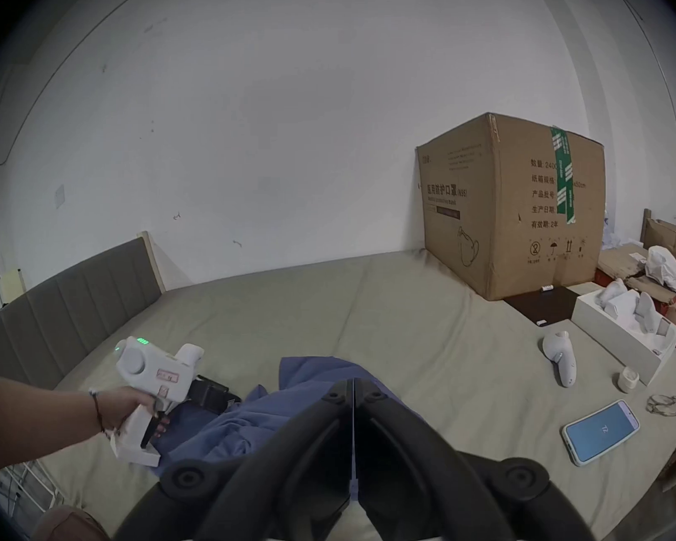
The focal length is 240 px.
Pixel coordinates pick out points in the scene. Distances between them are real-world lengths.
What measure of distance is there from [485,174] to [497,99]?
90.6 cm

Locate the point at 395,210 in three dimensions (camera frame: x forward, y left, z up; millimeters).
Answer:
(1089, -272, 290)

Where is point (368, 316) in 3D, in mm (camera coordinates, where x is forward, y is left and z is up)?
(592, -76, -117)

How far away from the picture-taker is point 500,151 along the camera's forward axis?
43.5 centimetres

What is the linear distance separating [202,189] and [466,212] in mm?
1180

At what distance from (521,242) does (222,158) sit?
1261mm

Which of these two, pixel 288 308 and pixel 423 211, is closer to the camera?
pixel 288 308

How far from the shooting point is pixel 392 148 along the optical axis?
3.267 ft

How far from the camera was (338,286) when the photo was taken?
80.8cm

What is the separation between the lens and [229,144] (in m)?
0.983

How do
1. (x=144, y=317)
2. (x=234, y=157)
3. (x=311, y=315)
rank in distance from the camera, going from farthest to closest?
(x=234, y=157) → (x=144, y=317) → (x=311, y=315)

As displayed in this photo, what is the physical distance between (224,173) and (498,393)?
1296 mm

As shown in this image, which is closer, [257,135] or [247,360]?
[247,360]

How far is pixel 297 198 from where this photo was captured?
107.4 centimetres

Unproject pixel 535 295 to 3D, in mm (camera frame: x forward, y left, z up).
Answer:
(524, -570, -63)

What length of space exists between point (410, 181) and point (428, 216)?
0.625 ft

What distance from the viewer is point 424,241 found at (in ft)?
3.693

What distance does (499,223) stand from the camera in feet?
1.623

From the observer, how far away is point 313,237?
113.2cm

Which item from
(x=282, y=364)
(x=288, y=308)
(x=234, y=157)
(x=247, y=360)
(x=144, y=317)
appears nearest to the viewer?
(x=282, y=364)

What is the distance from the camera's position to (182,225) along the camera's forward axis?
1.103 m

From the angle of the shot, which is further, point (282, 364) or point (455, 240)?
point (455, 240)

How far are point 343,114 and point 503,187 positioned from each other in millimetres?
802
